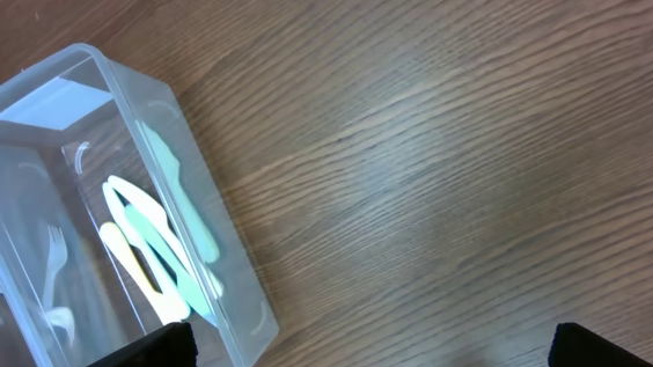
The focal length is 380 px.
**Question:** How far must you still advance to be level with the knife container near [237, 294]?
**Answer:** 237mm

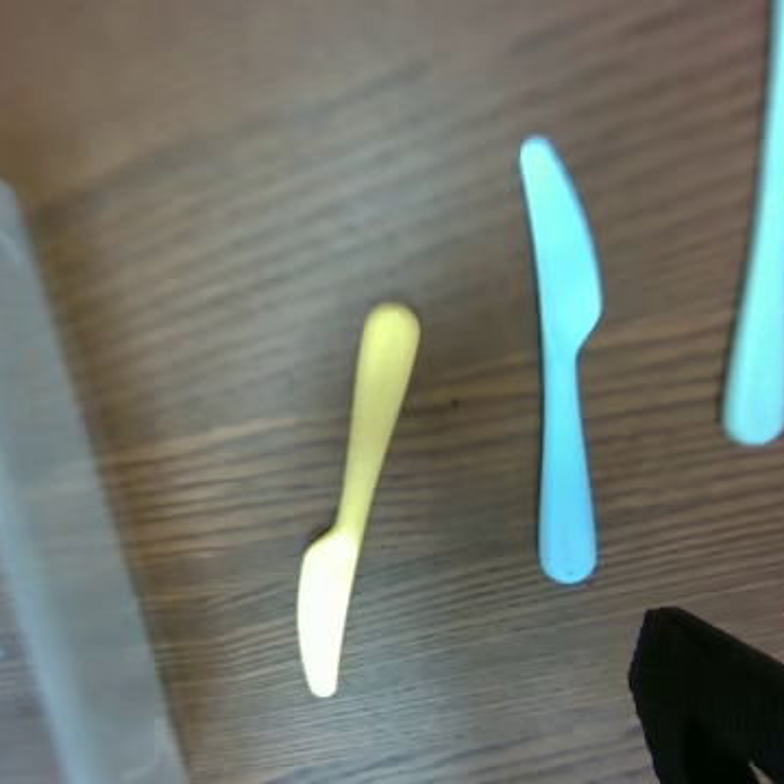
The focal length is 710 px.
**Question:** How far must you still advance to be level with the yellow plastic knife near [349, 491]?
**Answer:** 181mm

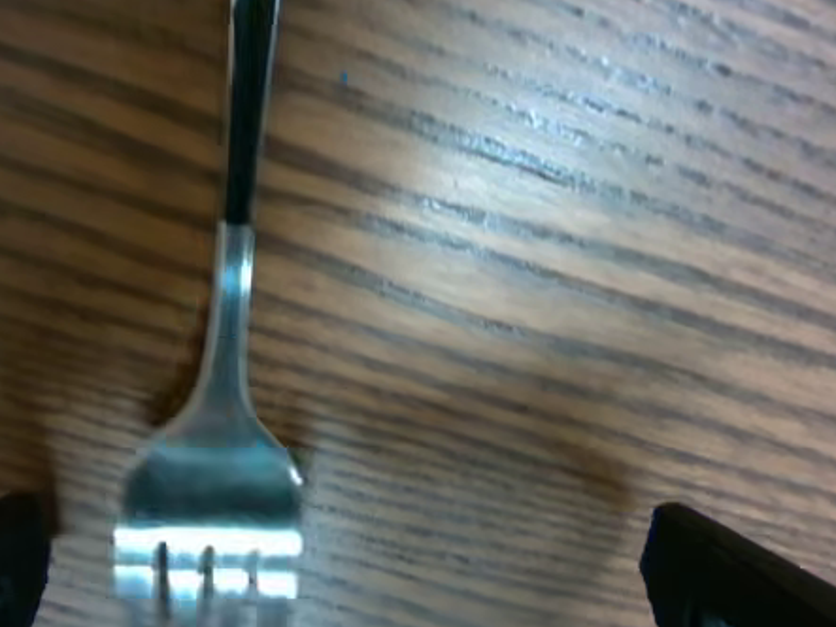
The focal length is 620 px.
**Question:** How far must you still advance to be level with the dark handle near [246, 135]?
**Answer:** 14mm

